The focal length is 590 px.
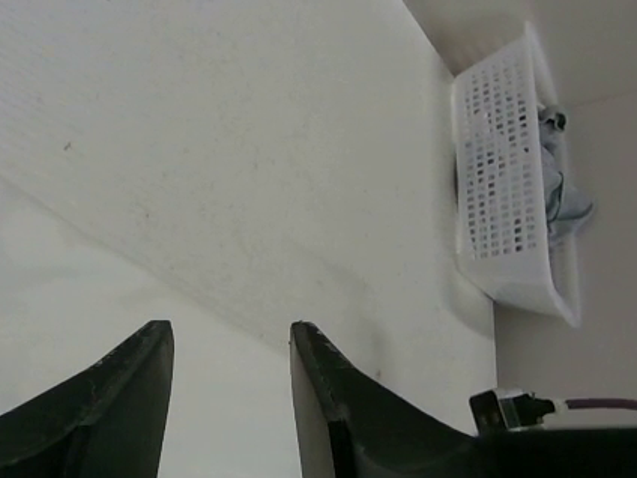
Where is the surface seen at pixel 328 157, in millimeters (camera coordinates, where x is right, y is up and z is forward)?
(7, 65, 478)

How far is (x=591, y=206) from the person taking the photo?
889 mm

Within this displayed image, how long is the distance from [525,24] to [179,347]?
653 mm

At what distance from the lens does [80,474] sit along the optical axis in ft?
0.230

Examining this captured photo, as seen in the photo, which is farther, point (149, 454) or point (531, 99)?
point (531, 99)

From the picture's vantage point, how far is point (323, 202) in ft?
1.516

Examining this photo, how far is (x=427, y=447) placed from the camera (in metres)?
0.072

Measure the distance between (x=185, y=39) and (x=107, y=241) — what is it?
141 millimetres

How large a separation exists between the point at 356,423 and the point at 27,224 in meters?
0.199

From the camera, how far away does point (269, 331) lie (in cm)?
37.3

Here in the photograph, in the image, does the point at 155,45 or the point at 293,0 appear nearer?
the point at 155,45

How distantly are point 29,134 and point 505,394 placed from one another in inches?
14.74

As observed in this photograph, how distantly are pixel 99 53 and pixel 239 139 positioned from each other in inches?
4.42

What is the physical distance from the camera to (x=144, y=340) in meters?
0.125

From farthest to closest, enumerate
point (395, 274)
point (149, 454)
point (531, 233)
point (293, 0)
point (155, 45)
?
point (531, 233)
point (395, 274)
point (293, 0)
point (155, 45)
point (149, 454)

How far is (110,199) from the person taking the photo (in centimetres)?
27.4

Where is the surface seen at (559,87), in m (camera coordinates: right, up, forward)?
(0.348, 0.219, 0.910)

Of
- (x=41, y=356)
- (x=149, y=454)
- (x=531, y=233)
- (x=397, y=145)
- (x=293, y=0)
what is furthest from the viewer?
(x=531, y=233)

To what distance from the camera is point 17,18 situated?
244 mm

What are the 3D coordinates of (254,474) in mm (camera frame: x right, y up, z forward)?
(-38, -140, 340)

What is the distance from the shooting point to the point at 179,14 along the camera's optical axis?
0.340m

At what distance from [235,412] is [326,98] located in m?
0.272
